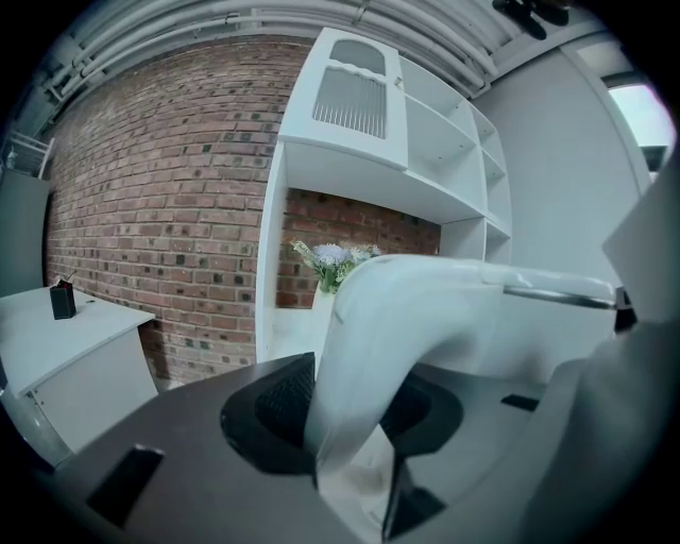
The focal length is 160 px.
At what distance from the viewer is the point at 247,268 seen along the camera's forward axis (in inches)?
22.45

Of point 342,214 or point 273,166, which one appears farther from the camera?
point 342,214

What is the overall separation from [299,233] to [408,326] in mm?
609

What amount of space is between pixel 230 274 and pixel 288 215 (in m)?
0.327

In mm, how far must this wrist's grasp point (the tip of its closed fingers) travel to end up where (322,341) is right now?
361

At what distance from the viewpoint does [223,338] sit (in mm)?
565

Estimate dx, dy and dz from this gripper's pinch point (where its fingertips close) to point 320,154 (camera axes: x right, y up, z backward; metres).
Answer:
(-0.052, 0.329, -0.211)

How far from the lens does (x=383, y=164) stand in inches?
13.10

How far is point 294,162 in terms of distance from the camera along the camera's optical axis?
0.356 metres

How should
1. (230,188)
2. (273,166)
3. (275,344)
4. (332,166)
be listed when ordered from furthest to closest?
(230,188), (275,344), (332,166), (273,166)

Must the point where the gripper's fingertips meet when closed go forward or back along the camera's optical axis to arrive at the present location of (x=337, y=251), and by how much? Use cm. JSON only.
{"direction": "forward", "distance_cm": 28.4}

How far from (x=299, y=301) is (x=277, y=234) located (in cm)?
30.1

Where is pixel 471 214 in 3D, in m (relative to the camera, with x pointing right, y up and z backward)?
(0.500, 0.224, -0.489)

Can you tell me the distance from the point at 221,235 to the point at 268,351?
46.6 centimetres

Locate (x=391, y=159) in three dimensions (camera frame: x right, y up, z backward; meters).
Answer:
(0.121, 0.265, -0.320)

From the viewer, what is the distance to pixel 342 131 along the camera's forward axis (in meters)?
0.286

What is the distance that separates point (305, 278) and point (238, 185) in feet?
1.529

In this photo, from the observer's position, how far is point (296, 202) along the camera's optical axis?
594 millimetres

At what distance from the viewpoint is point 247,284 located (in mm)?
576

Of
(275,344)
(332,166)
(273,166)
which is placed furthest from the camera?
(275,344)

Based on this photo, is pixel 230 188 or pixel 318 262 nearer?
pixel 318 262

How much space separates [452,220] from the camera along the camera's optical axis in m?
0.605

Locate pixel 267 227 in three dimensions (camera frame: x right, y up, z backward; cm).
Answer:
(-14.0, 8.8, -28.9)

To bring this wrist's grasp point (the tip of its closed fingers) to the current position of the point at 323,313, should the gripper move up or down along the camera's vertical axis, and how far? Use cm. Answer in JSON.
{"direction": "down", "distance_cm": 6.0}

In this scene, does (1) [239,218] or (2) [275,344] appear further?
(1) [239,218]

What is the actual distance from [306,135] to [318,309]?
1.382 ft

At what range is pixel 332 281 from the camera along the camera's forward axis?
391 millimetres
